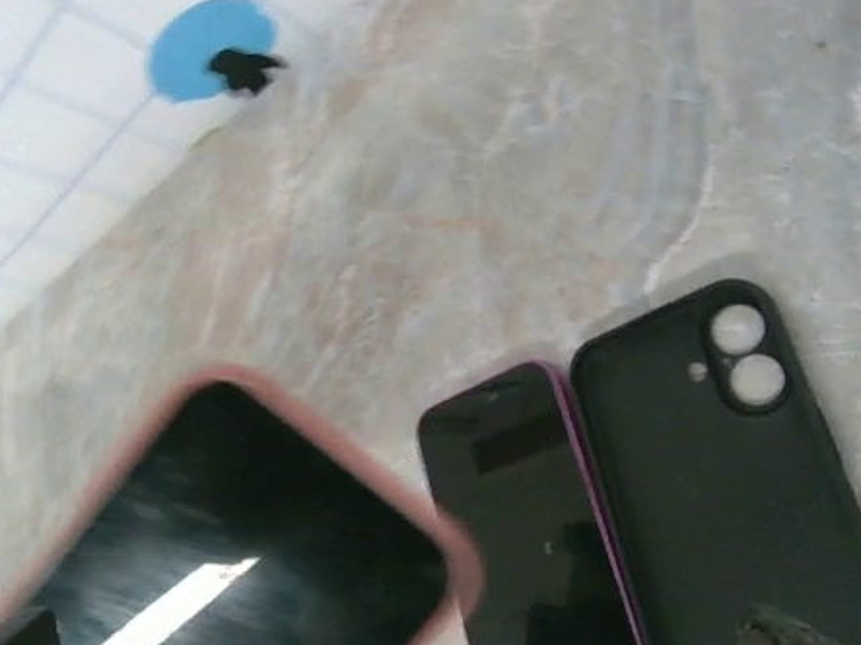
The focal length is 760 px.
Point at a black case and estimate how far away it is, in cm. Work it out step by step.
Pixel: (727, 500)
Edges: (629, 578), (850, 486)
Apparent span = √((850 − 629)² + (578 − 486)²) = 239 px
True span ≈ 7.4 cm
Depth = focal length × true span / apparent span = 760 × 7.4 / 239 = 23.5 cm
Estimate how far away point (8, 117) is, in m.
0.46
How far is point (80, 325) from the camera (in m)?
0.57
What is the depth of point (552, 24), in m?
0.31
